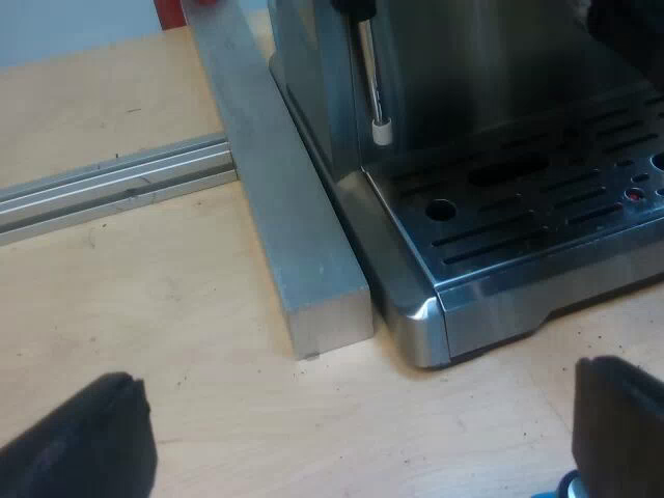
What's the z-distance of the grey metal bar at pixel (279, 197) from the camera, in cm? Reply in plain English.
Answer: The depth of the grey metal bar at pixel (279, 197) is 41.8 centimeters.
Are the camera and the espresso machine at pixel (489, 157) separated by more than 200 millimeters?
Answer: Yes
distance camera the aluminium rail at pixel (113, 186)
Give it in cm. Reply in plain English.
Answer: The aluminium rail at pixel (113, 186) sits 49.0 centimeters from the camera.
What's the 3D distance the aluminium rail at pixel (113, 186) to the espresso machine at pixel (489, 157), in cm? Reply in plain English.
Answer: The distance of the aluminium rail at pixel (113, 186) from the espresso machine at pixel (489, 157) is about 28.3 centimeters.
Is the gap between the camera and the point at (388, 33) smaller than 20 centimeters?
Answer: No
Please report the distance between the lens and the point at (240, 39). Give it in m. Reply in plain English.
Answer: The distance from the camera to the point at (240, 39) is 0.571 meters.
